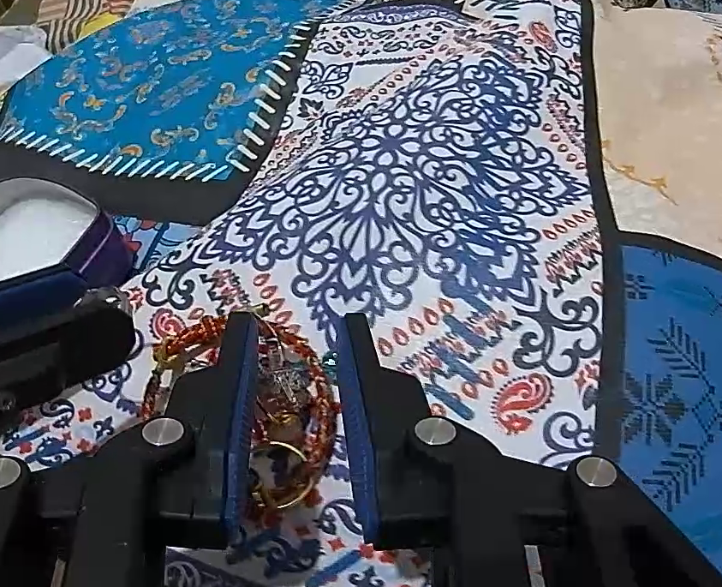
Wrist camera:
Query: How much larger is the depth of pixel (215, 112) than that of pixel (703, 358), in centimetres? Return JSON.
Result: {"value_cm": 14}
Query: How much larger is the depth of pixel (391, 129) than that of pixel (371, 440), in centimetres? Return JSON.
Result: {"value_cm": 10}
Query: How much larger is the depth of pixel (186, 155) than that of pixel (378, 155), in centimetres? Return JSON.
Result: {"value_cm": 9}
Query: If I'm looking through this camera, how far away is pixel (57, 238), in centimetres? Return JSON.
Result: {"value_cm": 21}
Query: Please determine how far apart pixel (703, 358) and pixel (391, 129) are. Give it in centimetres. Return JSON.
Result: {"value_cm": 13}
